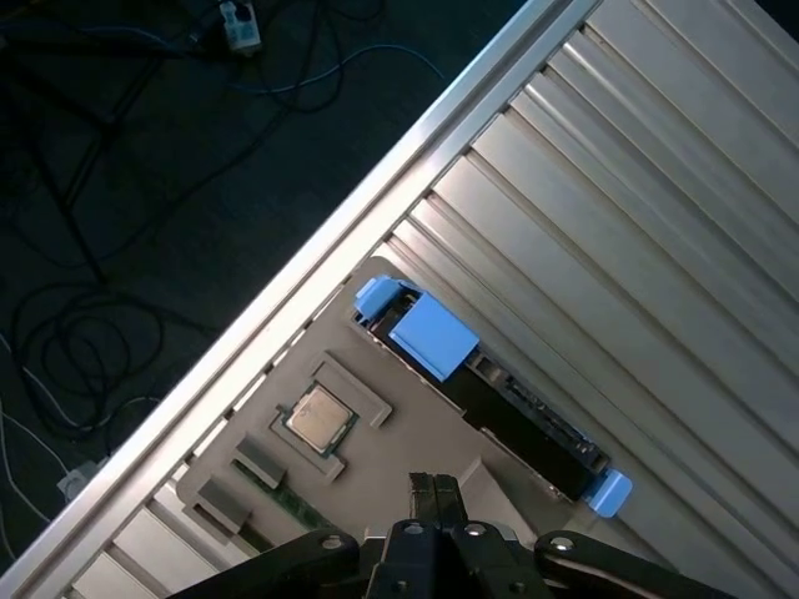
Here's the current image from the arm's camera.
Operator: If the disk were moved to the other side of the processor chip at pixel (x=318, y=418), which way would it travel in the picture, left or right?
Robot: left
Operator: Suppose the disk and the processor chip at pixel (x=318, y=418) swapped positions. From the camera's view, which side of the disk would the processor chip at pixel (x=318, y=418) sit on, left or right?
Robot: right
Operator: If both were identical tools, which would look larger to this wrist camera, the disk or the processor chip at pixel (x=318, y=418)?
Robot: the disk
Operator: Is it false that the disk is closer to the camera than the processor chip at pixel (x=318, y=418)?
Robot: no
